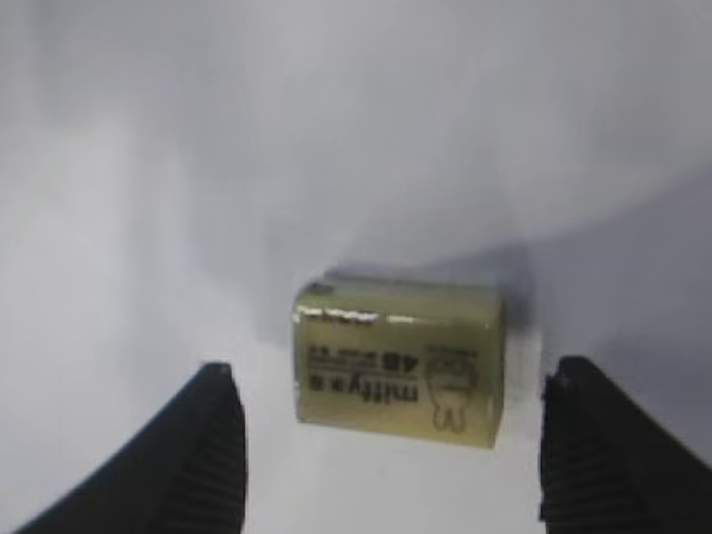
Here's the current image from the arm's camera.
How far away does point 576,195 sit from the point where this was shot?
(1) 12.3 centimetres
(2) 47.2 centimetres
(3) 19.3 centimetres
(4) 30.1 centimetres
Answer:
1
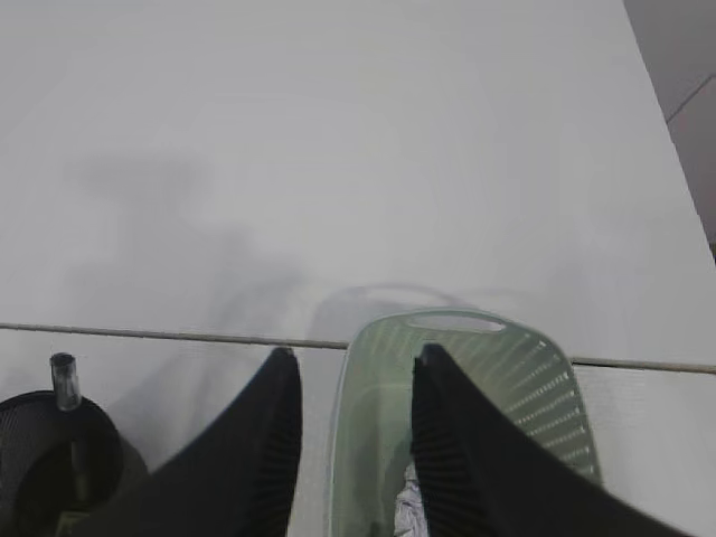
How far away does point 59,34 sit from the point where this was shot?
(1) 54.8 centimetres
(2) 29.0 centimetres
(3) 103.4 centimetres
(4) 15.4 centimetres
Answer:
1
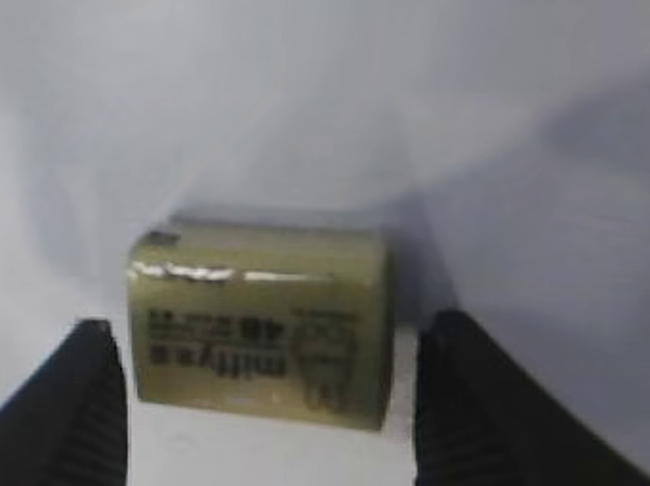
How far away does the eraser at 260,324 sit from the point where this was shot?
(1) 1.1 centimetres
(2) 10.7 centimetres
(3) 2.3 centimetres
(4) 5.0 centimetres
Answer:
2
